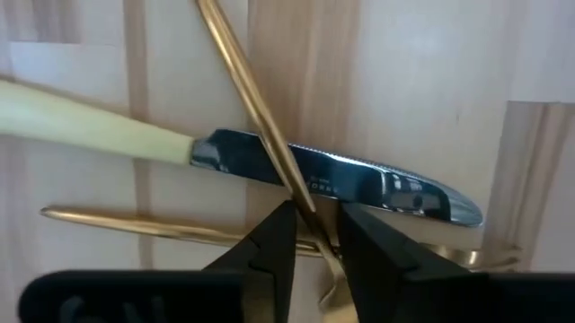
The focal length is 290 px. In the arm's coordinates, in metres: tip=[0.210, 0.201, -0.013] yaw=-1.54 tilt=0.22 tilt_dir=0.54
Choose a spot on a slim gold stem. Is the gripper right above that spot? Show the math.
Slim gold stem: at (305, 202)
Where the gripper would land: (319, 211)
Gap right in the picture ≈ -0.005 m
Gap up in the picture ≈ 0.007 m
Picture right, in the arm's axes = (cos(yaw), sin(yaw)) = (cos(-1.54), sin(-1.54)) = (0.031, -1.000)
Picture up, in the arm's axes = (-sin(yaw), cos(yaw)) = (1.000, 0.031)
Move = gap right × picture right + gap up × picture up = -0.005 × (0.031, -1.000) + 0.007 × (1.000, 0.031) = (0.007, 0.005) m
Target = tip + move = (0.210, 0.201) + (0.007, 0.005) = (0.217, 0.206) m
Length of the move = √(0.007² + 0.005²) = 0.009 m
Lined up (within 0.02 m)? 0.009 < 0.02, so yes
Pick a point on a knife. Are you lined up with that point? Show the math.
Knife: at (341, 183)
Where the gripper would land: (319, 211)
Gap right in the picture ≈ 0.006 m
Gap up in the picture ≈ 0.014 m
Picture right, in the arm's axes = (cos(yaw), sin(yaw)) = (cos(-1.54), sin(-1.54)) = (0.031, -1.000)
Picture up, in the arm's axes = (-sin(yaw), cos(yaw)) = (1.000, 0.031)
Move = gap right × picture right + gap up × picture up = 0.006 × (0.031, -1.000) + 0.014 × (1.000, 0.031) = (0.014, -0.006) m
Target = tip + move = (0.210, 0.201) + (0.014, -0.006) = (0.224, 0.195) m
Length of the move = √(0.014² + (-0.006)²) = 0.015 m
Lined up (within 0.02 m)? 0.015 < 0.02, so yes
